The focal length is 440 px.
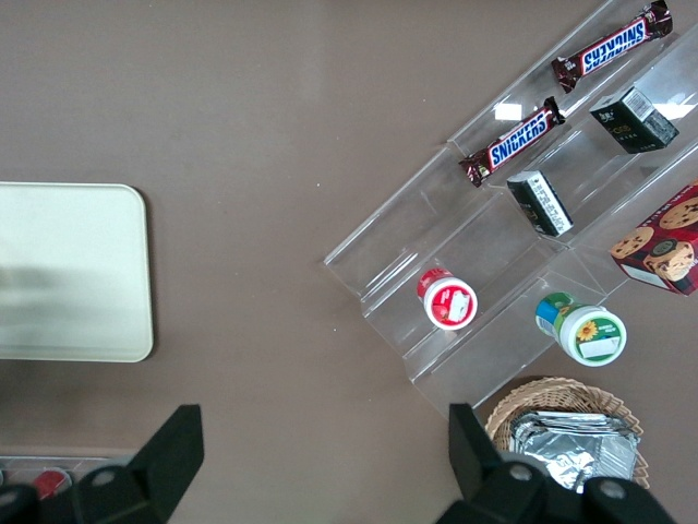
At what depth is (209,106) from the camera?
23.00 inches

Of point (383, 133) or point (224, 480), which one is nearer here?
point (383, 133)

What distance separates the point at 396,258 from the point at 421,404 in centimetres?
22.7

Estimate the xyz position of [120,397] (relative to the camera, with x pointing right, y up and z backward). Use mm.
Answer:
(-356, -211, -660)

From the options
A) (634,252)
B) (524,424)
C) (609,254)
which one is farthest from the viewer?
(524,424)

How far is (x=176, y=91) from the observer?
1.912ft

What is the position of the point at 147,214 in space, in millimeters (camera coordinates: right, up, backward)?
(-291, 62, -609)

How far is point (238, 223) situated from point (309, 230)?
101mm

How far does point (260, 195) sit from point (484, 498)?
55.3 cm

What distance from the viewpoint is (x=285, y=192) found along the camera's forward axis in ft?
1.972

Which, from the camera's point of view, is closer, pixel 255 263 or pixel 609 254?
pixel 609 254

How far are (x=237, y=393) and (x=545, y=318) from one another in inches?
17.79

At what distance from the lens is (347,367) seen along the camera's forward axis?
2.097 ft

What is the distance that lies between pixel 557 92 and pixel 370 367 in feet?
1.481

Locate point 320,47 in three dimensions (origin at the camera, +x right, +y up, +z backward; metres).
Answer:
(-0.046, 0.276, -0.567)

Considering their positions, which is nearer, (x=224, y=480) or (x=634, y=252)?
(x=634, y=252)

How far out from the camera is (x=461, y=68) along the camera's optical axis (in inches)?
22.44

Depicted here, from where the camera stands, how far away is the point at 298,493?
67.8 centimetres

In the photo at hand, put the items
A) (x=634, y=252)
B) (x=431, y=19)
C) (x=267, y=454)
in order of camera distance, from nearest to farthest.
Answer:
(x=634, y=252)
(x=431, y=19)
(x=267, y=454)

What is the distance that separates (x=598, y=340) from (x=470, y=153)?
294 millimetres

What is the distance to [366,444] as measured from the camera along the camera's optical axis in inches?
26.03

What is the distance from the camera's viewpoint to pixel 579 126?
0.572 m

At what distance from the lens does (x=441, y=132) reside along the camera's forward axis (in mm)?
583
